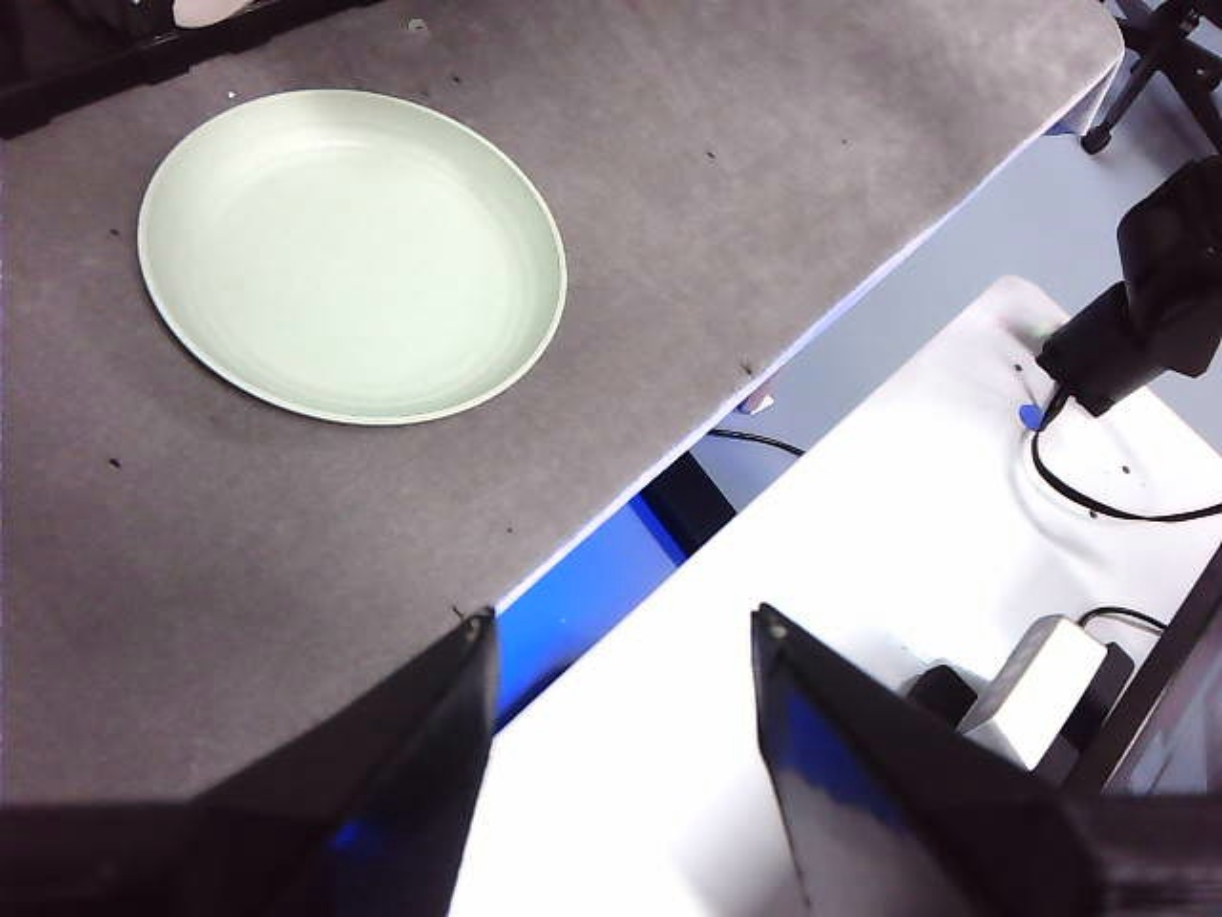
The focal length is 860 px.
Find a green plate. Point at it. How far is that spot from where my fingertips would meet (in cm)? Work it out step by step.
Where the fingertips would meet: pixel (624, 634), depth ~ 13.3 cm
Green plate: pixel (354, 255), depth ~ 44.4 cm
Forward = object depth - fingertip depth = 44.4 - 13.3 = 31.1 cm
Right of the fingertips ~ -13.8 cm
Down from the fingertips ~ -13.1 cm
Straight-line distance = sqrt(forward**2 + right**2 + down**2) = sqrt(31.1**2 + (-13.8)**2 + (-13.1)**2) = 36.5 cm
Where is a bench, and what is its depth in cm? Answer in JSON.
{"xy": [764, 172], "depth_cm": 57.4}
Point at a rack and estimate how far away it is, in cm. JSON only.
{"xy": [115, 46], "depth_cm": 43.9}
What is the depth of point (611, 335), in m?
0.480
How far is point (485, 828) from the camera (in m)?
0.366
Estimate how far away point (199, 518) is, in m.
0.374
